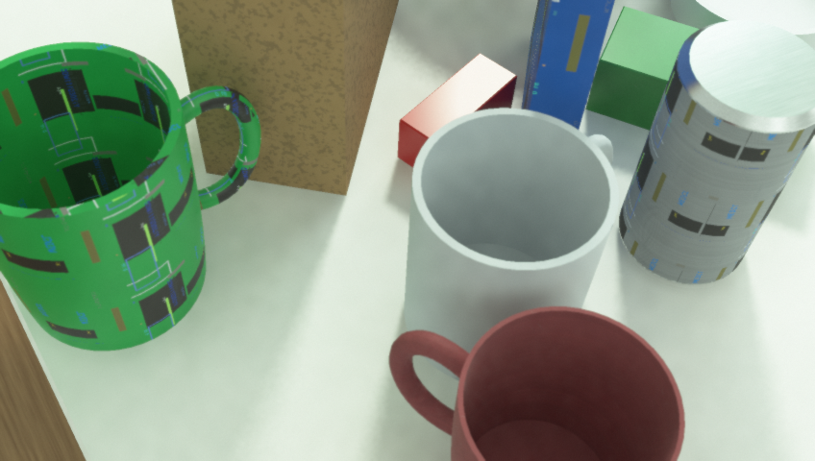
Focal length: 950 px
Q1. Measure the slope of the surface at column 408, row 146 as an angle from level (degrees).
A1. 90 degrees

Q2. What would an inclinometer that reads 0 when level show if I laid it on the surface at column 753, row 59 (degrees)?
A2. 0 degrees

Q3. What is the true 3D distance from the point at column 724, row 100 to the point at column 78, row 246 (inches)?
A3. 10.4 in

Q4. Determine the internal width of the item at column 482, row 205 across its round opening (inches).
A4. 3.0 in

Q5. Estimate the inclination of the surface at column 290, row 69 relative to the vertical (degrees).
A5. 0 degrees

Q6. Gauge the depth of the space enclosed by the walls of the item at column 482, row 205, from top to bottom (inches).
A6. 3.8 in

